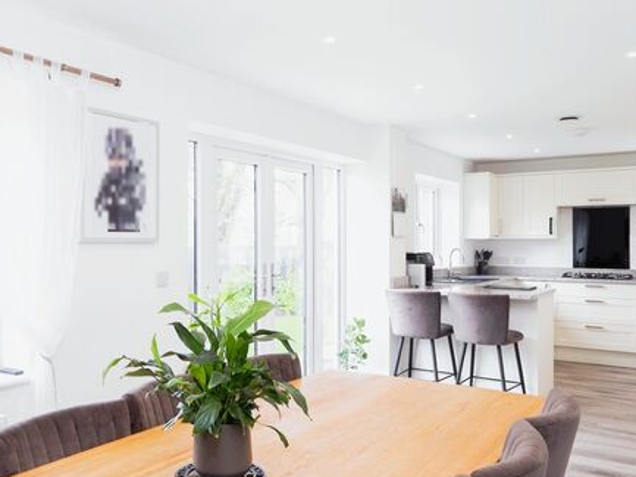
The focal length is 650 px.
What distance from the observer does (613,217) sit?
8109 mm

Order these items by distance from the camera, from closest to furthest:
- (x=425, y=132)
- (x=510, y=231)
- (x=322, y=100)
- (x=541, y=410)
(x=541, y=410) → (x=322, y=100) → (x=425, y=132) → (x=510, y=231)

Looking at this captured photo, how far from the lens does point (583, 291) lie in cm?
767

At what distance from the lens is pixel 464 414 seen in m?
2.37

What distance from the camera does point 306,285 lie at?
559cm

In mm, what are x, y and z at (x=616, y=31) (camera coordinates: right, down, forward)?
(1470, -1029, 3461)

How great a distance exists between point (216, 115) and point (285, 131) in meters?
0.80

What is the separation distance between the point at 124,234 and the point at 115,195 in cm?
20

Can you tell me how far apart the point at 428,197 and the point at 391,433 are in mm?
6096

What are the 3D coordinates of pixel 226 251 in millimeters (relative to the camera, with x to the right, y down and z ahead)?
(-660, 100, 4542)

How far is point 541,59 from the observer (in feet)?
12.9

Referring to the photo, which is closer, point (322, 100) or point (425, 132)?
point (322, 100)

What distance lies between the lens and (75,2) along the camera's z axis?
280 centimetres

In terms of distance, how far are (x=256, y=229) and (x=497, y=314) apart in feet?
6.12

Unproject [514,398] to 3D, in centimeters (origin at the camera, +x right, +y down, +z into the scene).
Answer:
(77, 64, 265)

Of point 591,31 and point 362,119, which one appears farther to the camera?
point 362,119

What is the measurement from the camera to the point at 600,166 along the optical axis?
8.23m

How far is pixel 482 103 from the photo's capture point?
16.8 ft

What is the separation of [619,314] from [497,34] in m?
5.00

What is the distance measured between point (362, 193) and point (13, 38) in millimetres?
3730

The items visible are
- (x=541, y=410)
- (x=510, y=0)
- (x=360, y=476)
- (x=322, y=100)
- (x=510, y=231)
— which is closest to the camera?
(x=360, y=476)

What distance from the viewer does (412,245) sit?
6.49m

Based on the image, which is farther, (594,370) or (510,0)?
(594,370)
